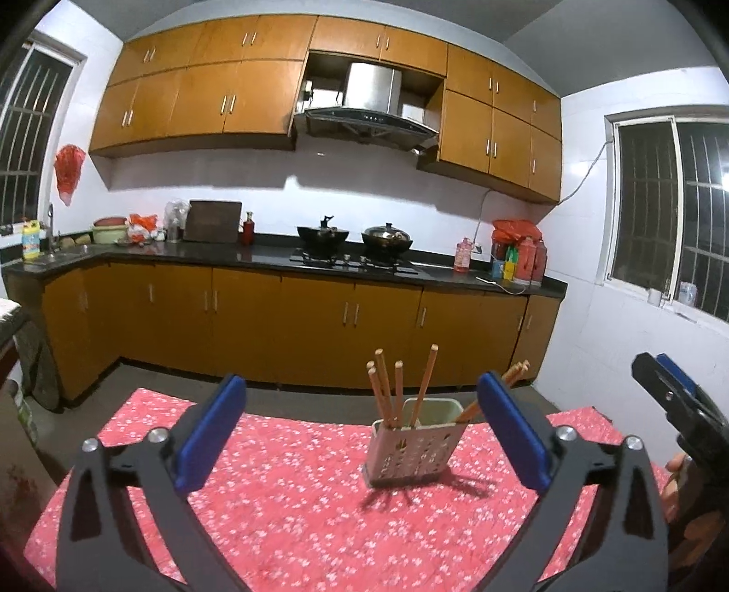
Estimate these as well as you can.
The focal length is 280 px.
measured distance the pale perforated utensil holder near (415,446) to the spot at (352,398) - 1.35 metres
distance camera to the red floral tablecloth near (290,494) - 0.34 metres
the red floral tablecloth near (290,494)–the hob near (354,263) distance - 1.36 metres
nearest to cam (the pale perforated utensil holder near (415,446)|the hob near (354,263)) - the pale perforated utensil holder
estimated depth of the kitchen counter near (281,262) - 1.45 metres
the spot at (436,197) z distance from camera - 1.99 metres
